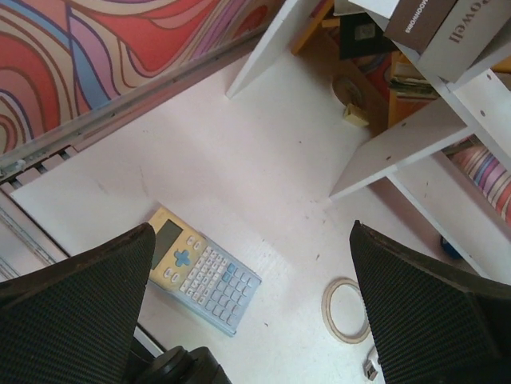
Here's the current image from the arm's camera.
The approach depth from the fingertips to the calculator is about 8.6 cm.
In this image, the calculator sits on the gripper's left.
